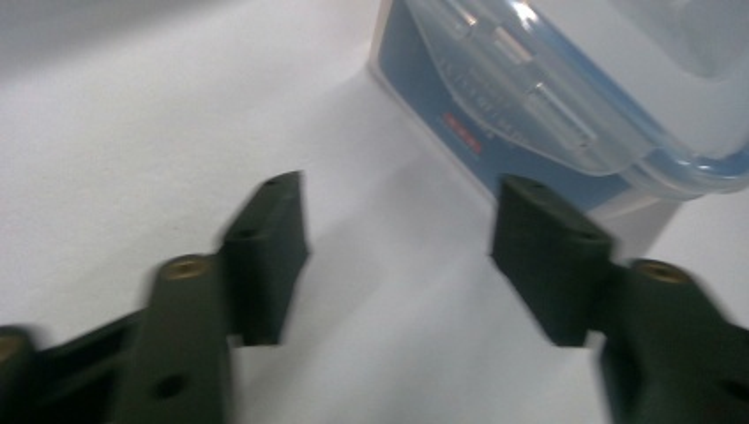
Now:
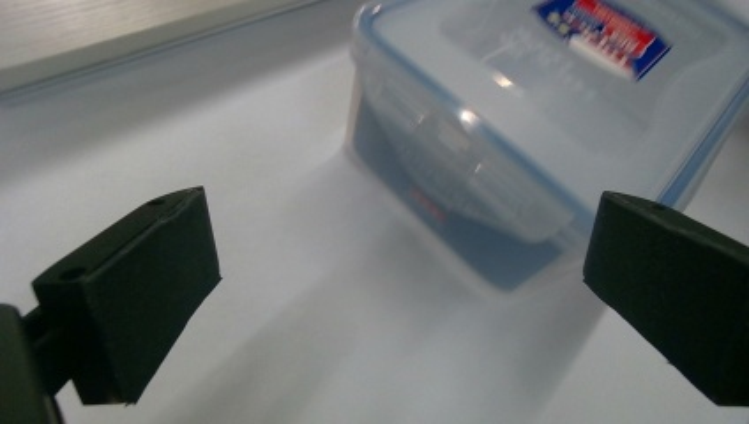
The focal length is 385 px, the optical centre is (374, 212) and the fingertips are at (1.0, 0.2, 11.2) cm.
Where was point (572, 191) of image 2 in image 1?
[654, 119]
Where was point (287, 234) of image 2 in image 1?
[304, 158]
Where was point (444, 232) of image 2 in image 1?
[476, 165]
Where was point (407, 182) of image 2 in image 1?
[440, 106]
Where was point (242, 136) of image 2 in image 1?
[251, 48]
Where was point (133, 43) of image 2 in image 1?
out of view
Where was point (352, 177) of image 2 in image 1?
[375, 99]
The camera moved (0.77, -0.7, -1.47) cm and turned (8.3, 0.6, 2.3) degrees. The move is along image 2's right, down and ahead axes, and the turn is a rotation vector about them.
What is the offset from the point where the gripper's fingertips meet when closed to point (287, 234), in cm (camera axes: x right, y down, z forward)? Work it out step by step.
Same point in image 1: (304, 158)
Lens distortion: small
Without the rotation = (304, 158) rotated by (-8.3, -0.6, -2.3) degrees = (300, 217)
Parallax in y = 217 - 234 = -17 px
Pixels from centre = 217 - 212 = 5 px
Depth = (focal length * move down - pixels from centre * move ahead) / parallax = (385 * (-0.7) - 5 * (-1.47)) / (-17) = (-269.5 - (-7.35)) / (-17) = -262.15 / (-17) = 15.4 cm
Right of the camera = (x - centre x) * depth / focal length = (287 - 374) * 15.4 / 385 = -3.5 cm
Down from the camera = (y - centre y) * depth / focal length = (234 - 212) * 15.4 / 385 = 0.9 cm
From the fingertips = (right, down, depth) - fingertips = (-3.5, 0.9, 15.4) - (1.0, 0.2, 11.2) = (-4.5, 0.7, 4.2) cm
Between the fingers? no
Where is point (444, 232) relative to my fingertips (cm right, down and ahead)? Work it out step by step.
Same point in image 1: (476, 165)
Lens distortion: small
Without the rotation = (476, 165) rotated by (-8.3, -0.6, -2.3) degrees = (470, 217)
Parallax in x = 470 - 444 = 26 px
Pixels from centre = 470 - 374 = 96 px
Depth = (focal length * move right - pixels from centre * move ahead) / parallax = (385 * 0.77 - 96 * (-1.47)) / 26 = (296.45 - (-141.12)) / 26 = 437.57 / 26 = 16.8 cm
Right of the camera = (x - centre x) * depth / focal length = (444 - 374) * 16.8 / 385 = 3.1 cm
Down from the camera = (y - centre y) * depth / focal length = (232 - 212) * 16.8 / 385 = 0.9 cm
From the fingertips = (right, down, depth) - fingertips = (3.1, 0.9, 16.8) - (1.0, 0.2, 11.2) = (2.1, 0.7, 5.6) cm
Between the fingers? no
